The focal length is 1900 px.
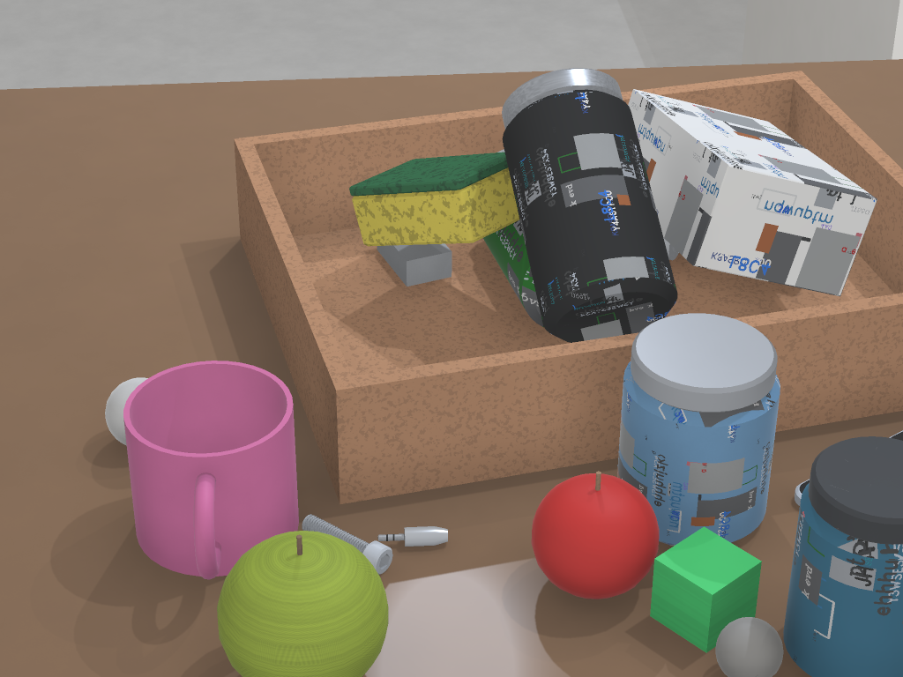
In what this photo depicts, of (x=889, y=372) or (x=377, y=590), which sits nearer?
(x=377, y=590)

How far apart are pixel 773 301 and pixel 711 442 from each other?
0.883 ft

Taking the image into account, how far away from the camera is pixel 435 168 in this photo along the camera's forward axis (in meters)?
1.170

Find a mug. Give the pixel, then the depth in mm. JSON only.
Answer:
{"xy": [216, 489], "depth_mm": 951}

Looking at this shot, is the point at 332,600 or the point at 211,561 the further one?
the point at 211,561

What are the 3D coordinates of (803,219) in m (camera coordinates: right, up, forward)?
(0.205, 0.070, 1.108)

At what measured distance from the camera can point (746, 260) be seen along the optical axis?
1.109 metres

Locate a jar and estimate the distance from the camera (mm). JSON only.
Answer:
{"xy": [585, 206], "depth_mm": 1058}

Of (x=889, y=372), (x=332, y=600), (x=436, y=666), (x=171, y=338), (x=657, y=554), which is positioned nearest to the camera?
(x=332, y=600)

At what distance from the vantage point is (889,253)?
121.3cm

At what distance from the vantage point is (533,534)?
95.6 cm

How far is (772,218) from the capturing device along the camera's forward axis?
110.3 cm

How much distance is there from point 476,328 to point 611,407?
0.506 ft

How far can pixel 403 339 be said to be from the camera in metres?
1.166

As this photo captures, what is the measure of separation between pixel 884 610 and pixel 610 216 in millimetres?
287

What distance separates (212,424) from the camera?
1031 millimetres

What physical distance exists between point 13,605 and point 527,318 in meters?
0.380

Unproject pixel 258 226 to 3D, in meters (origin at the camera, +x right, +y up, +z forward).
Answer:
(-0.120, 0.070, 1.181)

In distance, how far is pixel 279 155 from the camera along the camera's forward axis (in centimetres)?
123.7
